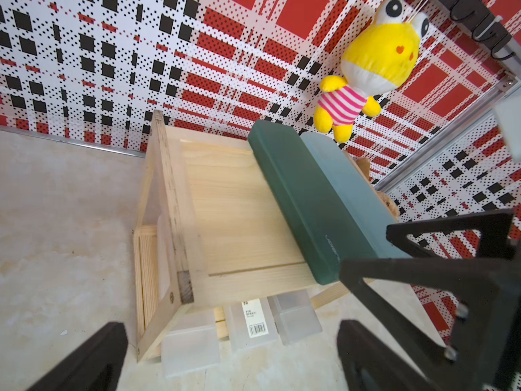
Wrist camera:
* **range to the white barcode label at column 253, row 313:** 35.0 cm.
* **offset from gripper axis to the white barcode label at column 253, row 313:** 3.4 cm right and 21.1 cm down.
